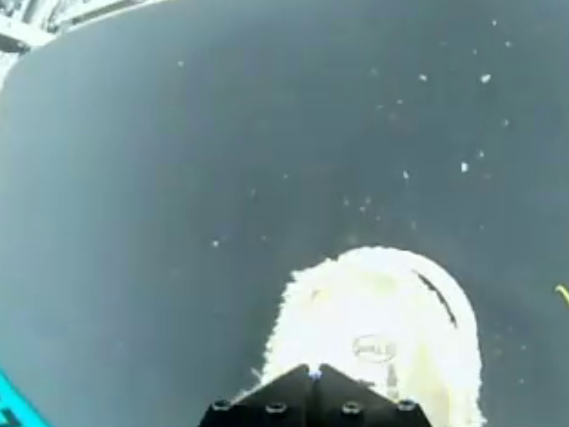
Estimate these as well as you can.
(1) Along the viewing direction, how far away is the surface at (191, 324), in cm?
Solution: 21.2 cm
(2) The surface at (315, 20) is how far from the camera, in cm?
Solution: 18.8 cm
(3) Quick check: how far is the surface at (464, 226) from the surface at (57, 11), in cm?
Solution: 238.1 cm
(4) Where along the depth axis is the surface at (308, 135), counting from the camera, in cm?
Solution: 18.5 cm
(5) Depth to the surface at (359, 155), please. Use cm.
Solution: 17.2 cm
